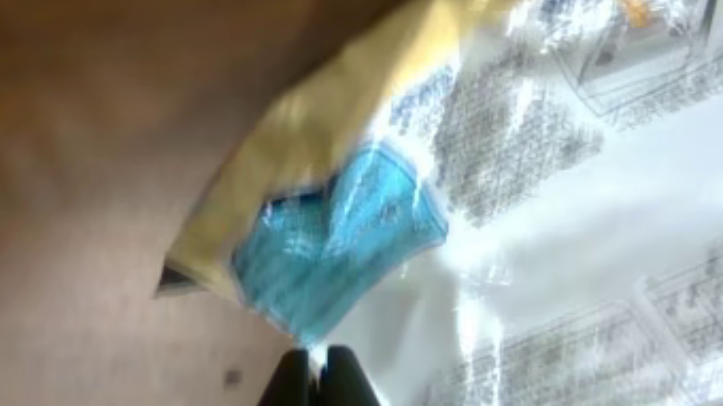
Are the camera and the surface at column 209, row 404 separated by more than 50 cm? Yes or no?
No.
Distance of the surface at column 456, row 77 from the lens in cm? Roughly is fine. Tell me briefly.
15 cm, roughly.
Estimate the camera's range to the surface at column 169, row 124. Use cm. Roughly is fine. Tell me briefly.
Roughly 21 cm from the viewpoint.
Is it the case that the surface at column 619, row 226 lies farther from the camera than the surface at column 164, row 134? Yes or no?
No.
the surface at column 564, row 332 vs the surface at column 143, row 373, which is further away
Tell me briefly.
The surface at column 143, row 373 is farther.
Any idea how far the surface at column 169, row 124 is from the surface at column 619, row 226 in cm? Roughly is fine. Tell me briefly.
About 13 cm apart.
